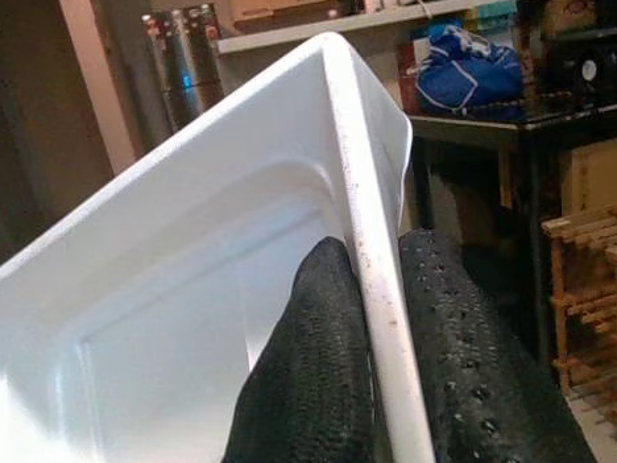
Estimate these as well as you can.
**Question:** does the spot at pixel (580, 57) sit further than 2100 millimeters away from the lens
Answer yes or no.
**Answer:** No

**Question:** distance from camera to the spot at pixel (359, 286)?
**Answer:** 80 millimeters

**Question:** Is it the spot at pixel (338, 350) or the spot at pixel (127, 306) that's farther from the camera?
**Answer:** The spot at pixel (127, 306)

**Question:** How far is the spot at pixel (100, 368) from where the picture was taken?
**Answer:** 193 millimeters

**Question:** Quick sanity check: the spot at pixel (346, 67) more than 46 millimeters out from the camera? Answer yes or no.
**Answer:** Yes

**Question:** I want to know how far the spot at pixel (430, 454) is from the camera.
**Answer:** 63 millimeters

